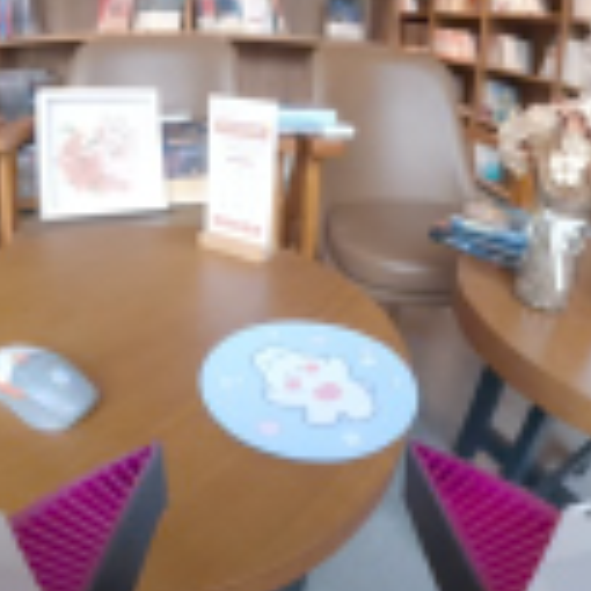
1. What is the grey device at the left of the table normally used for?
Moving a computer's cursor
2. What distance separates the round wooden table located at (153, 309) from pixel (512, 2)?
Around 113.7 in, point to point.
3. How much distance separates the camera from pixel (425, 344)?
62.0 in.
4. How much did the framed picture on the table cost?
I can't tell its price from the photo.
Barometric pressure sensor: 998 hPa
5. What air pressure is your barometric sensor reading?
998 hPa
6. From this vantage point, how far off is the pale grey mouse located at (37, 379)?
Estimated at 14.8 in.
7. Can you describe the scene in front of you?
A wooden table holds a computer mouse, a light blue mat with a white cartoon animal on it, a framed picture and a small upright sign. Behind it are brown chairs and shelves full of books. To the right, another wooden table has a glass vase of dried-looking flowers and some books on it.
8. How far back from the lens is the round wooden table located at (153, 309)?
It's about 21.9 in away.
